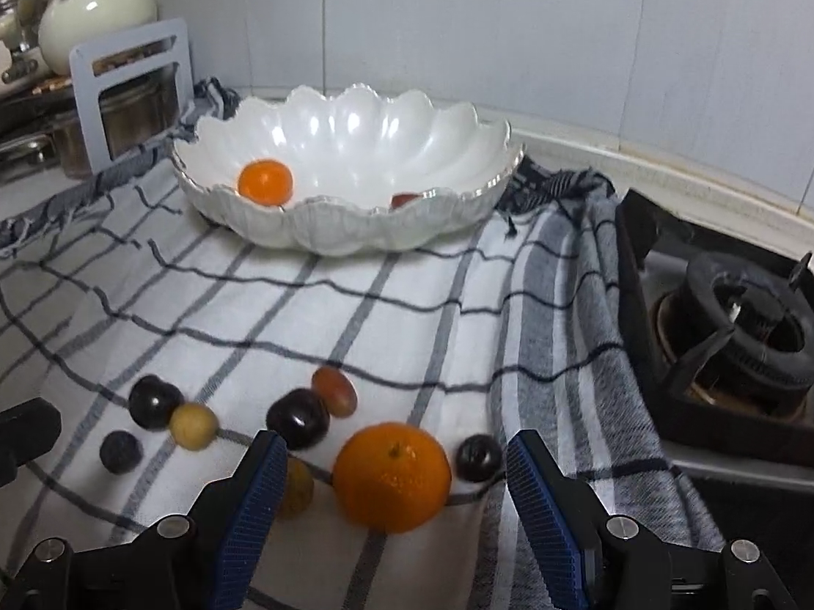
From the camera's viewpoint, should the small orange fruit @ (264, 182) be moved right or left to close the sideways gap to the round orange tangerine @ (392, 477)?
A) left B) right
B) right
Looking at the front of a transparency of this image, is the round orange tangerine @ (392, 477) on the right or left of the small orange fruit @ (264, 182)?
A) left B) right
B) right
